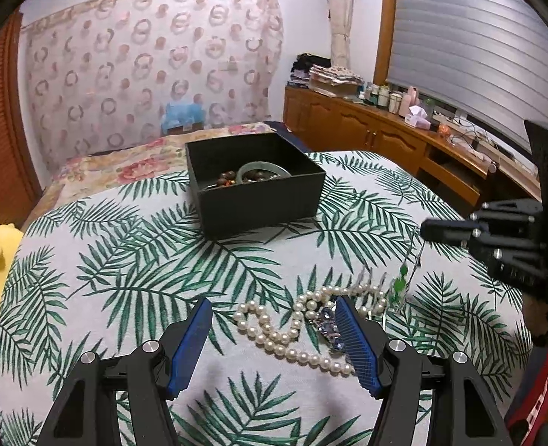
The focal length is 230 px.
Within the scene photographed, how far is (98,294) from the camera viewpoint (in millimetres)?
156

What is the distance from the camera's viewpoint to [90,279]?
166mm

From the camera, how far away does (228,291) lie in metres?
0.178

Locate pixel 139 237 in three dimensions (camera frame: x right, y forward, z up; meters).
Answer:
(-0.142, 0.215, -0.013)

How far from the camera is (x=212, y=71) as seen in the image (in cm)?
163.4

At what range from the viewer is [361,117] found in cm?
134.7

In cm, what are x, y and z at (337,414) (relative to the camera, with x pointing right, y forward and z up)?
(4.2, 10.8, -12.2)

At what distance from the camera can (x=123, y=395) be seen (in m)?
0.098

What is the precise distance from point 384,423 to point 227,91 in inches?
85.93

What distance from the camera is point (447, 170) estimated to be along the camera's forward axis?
924mm

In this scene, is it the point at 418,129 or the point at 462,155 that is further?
the point at 418,129

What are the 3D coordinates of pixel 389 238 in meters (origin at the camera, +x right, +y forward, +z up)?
(0.135, 0.246, -0.016)

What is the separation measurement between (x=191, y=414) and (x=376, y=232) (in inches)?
9.93

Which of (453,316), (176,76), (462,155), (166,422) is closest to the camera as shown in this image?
(166,422)

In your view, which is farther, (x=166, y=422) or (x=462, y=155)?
(x=462, y=155)

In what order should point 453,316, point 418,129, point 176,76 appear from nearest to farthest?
point 453,316
point 418,129
point 176,76

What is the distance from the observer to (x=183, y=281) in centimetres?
18.1

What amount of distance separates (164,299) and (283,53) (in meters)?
2.314

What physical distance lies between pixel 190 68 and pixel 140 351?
2.112 meters

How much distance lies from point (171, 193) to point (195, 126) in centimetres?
169.7

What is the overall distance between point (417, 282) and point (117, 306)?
281mm

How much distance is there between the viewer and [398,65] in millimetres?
1336
